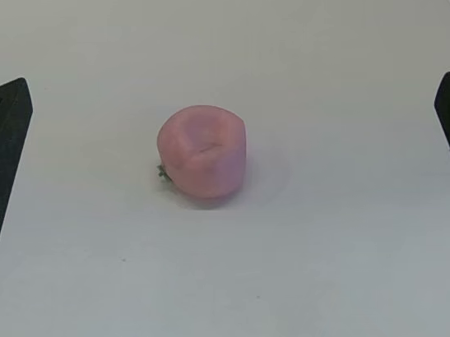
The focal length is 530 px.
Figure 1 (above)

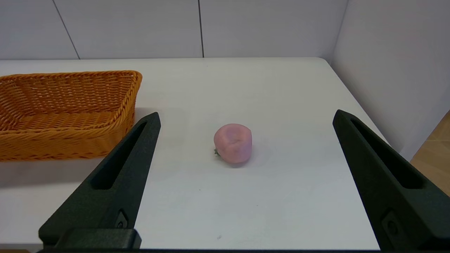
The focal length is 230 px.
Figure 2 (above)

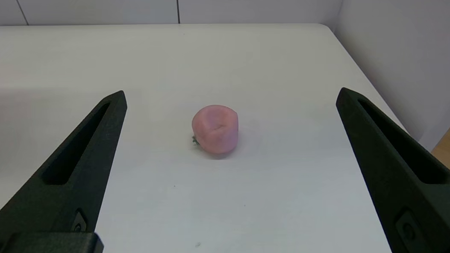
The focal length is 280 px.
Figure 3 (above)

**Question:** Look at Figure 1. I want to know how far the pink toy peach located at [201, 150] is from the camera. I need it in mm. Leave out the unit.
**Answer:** 345

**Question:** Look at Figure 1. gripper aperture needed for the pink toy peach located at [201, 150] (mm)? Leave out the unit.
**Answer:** 57

